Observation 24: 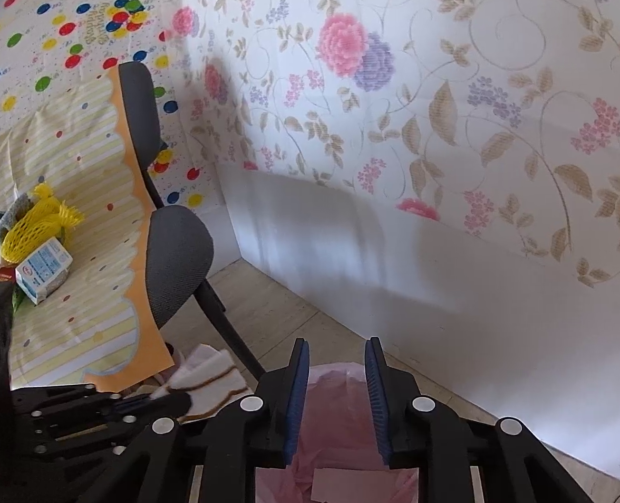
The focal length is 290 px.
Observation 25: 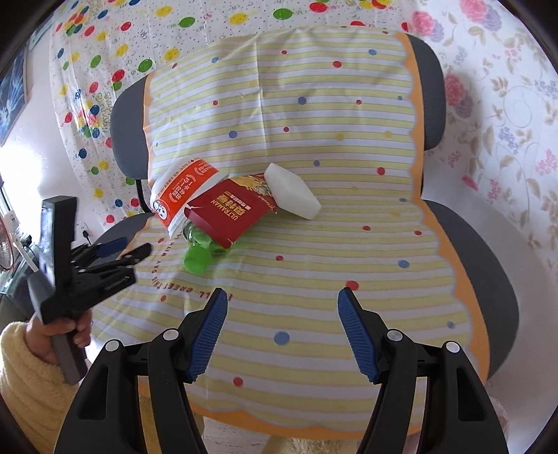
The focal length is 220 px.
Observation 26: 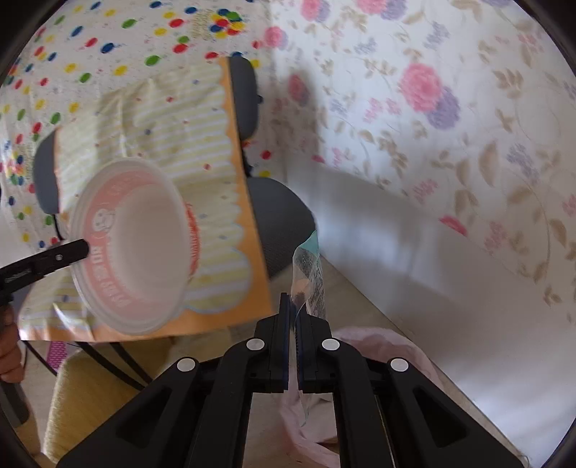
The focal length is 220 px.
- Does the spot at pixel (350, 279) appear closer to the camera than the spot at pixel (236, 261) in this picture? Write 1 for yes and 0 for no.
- 0
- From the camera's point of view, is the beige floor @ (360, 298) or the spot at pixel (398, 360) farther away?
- The beige floor @ (360, 298).
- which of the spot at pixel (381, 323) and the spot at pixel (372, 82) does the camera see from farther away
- The spot at pixel (381, 323).
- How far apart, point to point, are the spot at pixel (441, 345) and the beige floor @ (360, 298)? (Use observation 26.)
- 35.1 centimeters.
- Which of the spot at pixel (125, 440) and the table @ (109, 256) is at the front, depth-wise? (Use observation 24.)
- The spot at pixel (125, 440).
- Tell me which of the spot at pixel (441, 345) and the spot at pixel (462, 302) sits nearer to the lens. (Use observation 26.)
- The spot at pixel (462, 302).
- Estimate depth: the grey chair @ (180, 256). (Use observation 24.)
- 33.1 centimeters.
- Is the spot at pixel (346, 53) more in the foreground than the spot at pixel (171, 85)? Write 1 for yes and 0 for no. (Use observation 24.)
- 1
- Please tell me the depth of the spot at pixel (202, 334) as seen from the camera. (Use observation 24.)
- 86.9 centimeters.
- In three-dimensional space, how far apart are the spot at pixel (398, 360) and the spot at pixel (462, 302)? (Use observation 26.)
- 50.2 centimeters.
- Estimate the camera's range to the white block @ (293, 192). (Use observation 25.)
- 31.6 centimeters.
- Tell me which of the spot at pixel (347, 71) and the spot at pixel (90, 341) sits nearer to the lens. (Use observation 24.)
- The spot at pixel (90, 341).
